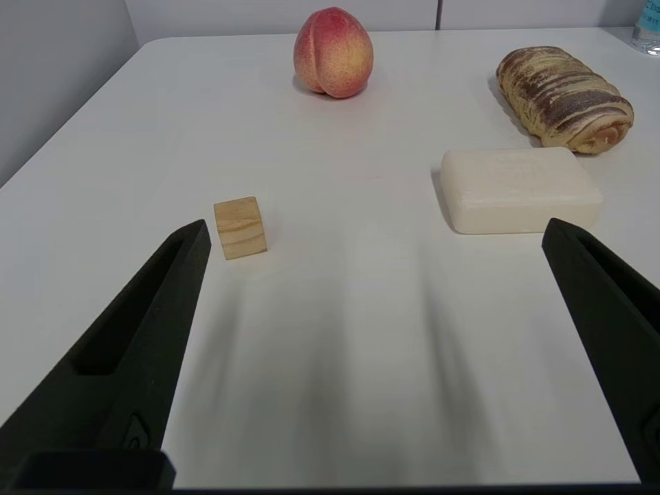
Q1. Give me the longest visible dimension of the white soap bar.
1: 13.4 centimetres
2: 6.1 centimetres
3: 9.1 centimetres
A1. 3

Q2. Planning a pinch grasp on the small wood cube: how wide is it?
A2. 2.5 centimetres

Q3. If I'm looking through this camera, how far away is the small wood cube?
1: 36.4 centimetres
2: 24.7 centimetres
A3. 2

